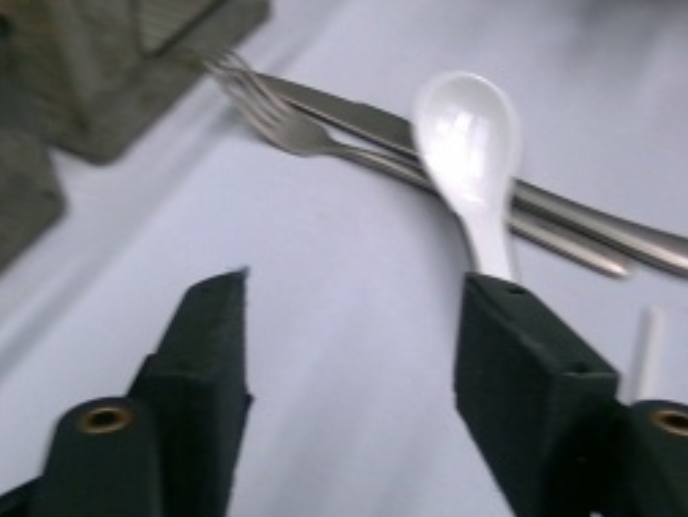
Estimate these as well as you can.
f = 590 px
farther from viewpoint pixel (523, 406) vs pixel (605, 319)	pixel (605, 319)
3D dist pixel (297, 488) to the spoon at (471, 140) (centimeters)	15.0
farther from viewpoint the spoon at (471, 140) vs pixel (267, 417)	spoon at (471, 140)
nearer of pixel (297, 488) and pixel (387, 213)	pixel (297, 488)
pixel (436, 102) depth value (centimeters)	24.7
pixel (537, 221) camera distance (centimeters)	24.3
